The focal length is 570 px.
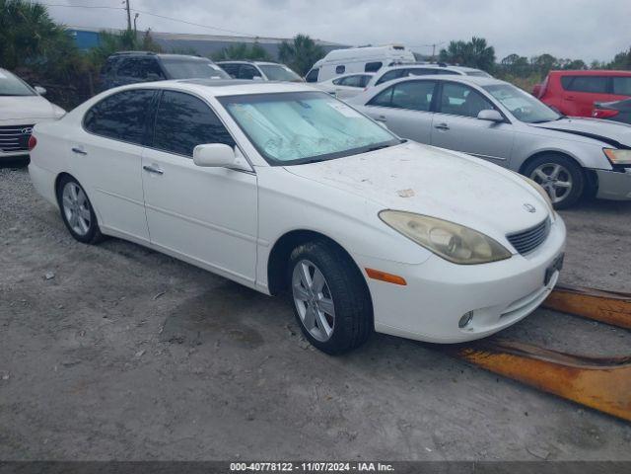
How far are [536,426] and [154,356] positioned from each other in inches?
88.7

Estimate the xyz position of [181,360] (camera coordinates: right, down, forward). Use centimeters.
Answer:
(-83, 77, 352)

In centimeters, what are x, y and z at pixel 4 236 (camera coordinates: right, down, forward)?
(-312, 0, 570)

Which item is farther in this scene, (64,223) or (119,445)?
(64,223)

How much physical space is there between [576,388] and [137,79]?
11191 mm

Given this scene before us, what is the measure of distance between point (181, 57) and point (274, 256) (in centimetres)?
987

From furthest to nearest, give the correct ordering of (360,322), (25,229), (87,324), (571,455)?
(25,229), (87,324), (360,322), (571,455)

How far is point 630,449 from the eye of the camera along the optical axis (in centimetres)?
271

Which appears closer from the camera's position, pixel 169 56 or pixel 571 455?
pixel 571 455

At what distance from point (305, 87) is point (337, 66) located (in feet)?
42.4

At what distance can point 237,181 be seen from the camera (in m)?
3.74

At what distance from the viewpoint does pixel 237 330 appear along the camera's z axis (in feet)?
12.7

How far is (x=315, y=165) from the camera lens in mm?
3729

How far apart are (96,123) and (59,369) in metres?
2.38

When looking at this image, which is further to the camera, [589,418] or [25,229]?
[25,229]

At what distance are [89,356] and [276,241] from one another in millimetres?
1381

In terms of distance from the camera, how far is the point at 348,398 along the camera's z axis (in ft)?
10.3

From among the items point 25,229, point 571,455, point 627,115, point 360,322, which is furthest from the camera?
point 627,115

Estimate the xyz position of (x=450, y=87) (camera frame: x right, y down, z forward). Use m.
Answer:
(1.79, -1.98, 7.53)

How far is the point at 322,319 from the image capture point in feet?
11.5

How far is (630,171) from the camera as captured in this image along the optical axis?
636 cm

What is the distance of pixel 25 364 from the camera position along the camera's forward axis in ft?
11.4

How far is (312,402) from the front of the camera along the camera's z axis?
3.11 meters
